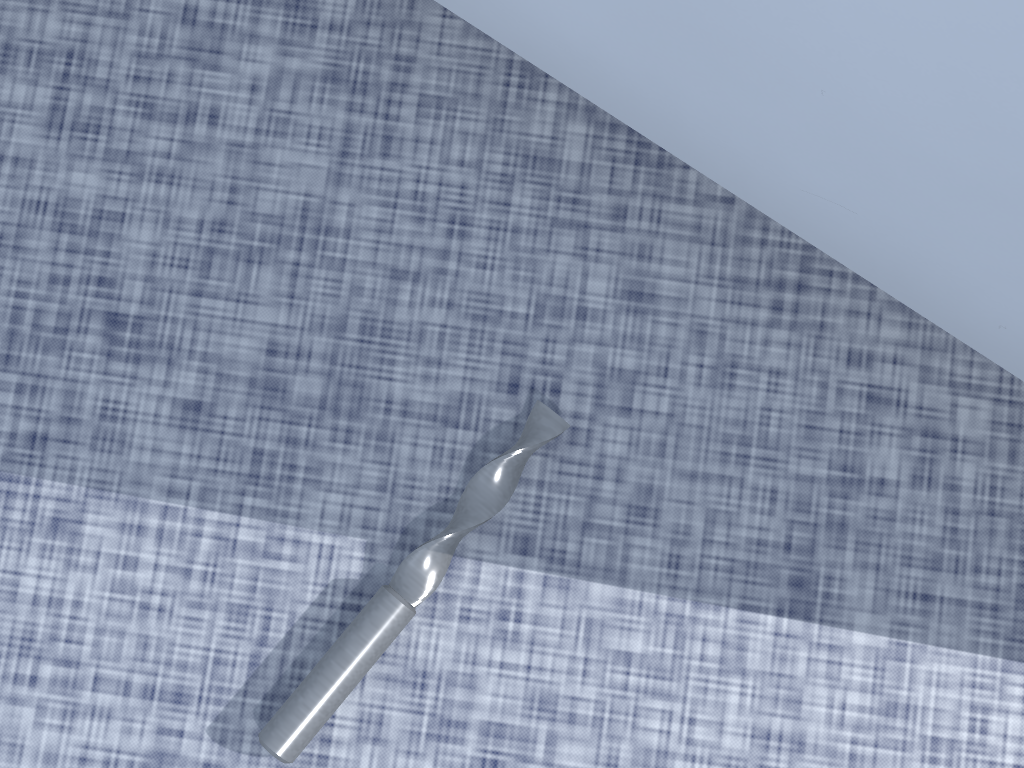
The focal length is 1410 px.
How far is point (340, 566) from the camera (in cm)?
29.6
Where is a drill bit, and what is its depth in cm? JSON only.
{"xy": [401, 596], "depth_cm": 28.8}
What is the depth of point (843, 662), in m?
0.293
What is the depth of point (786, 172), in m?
0.281
